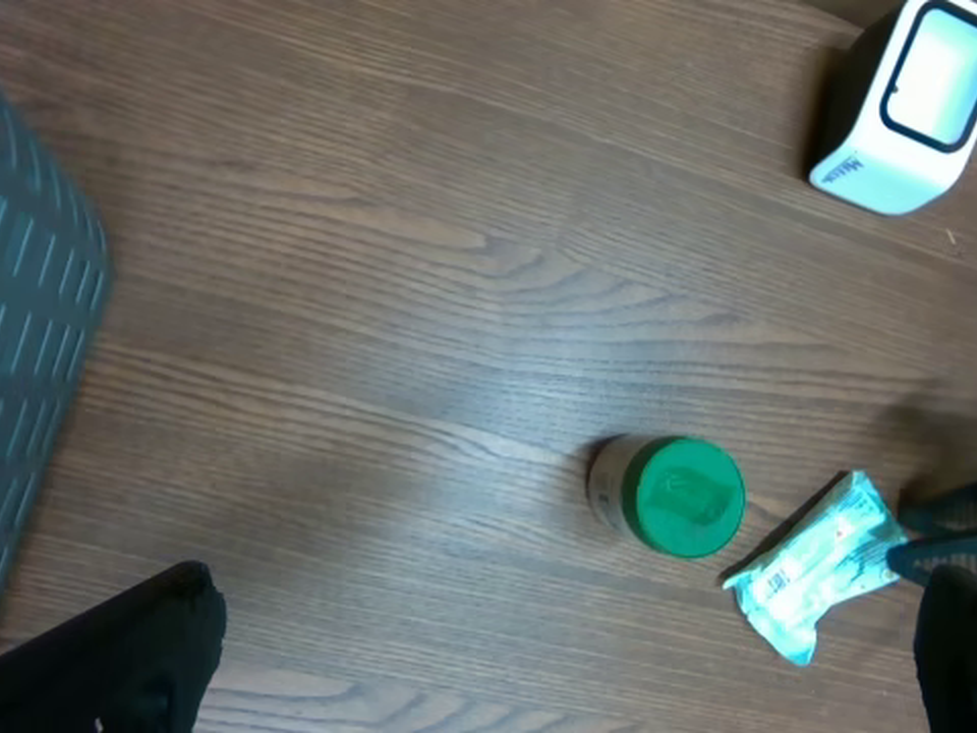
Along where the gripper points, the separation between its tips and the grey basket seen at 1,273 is 16 centimetres.
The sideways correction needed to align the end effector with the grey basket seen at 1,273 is 20 centimetres left.
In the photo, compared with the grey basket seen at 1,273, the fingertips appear lower.
